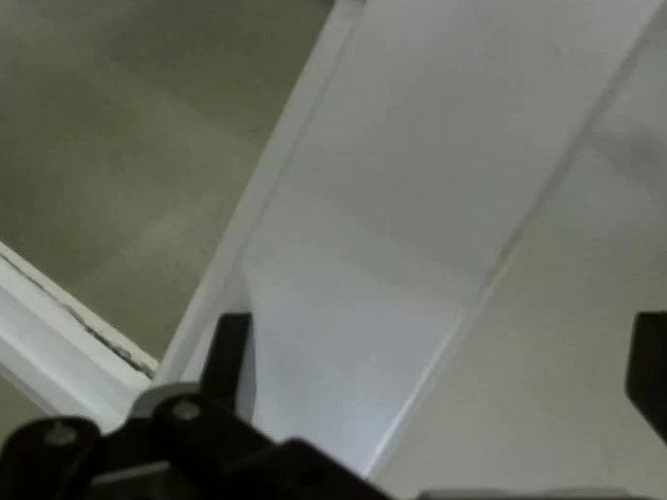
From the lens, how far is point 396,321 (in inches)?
5.86

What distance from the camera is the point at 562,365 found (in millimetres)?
443

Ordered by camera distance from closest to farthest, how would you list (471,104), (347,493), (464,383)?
(347,493) → (471,104) → (464,383)

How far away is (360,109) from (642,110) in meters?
0.43

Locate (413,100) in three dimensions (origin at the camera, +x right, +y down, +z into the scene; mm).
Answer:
(16, -30, 139)

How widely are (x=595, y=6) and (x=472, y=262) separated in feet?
0.17

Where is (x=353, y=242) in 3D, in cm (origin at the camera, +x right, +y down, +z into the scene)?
(0.4, -0.2, 14.9)

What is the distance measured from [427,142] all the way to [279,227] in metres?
0.04

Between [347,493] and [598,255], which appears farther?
[598,255]

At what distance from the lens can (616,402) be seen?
1.420ft

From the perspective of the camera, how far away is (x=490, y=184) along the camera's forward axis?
13.7 centimetres

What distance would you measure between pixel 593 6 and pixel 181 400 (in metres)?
0.10

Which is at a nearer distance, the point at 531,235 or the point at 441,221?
the point at 441,221

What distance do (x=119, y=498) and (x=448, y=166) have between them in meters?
0.09

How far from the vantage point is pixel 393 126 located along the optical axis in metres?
0.14

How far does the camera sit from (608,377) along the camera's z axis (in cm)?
43.9

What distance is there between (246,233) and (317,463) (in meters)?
0.07

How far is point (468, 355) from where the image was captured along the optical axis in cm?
44.8

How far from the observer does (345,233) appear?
14.9 centimetres

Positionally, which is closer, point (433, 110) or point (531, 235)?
point (433, 110)

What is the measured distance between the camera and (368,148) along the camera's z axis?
0.14 meters

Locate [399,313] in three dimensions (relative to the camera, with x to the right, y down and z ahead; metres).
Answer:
(0.014, 0.013, 0.148)

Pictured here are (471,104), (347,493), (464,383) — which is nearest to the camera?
(347,493)
